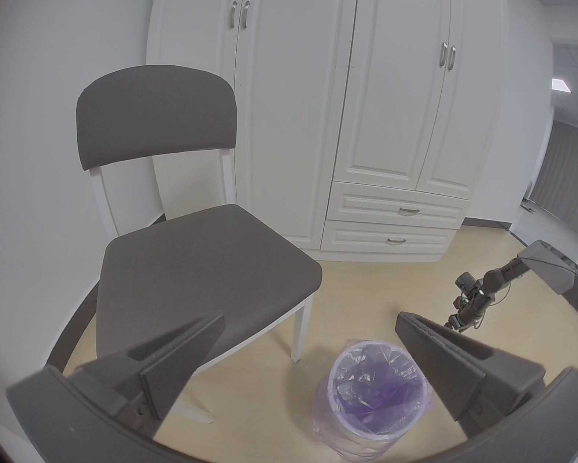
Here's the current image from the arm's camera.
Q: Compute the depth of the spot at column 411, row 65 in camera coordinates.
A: roughly 0.463 meters
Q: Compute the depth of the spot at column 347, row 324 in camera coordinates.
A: roughly 0.692 meters
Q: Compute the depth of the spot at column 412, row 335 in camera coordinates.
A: roughly 0.070 meters
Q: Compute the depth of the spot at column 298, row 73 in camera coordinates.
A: roughly 0.532 meters
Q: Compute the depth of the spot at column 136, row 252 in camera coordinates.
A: roughly 0.339 meters
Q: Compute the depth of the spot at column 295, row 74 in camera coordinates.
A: roughly 0.534 meters
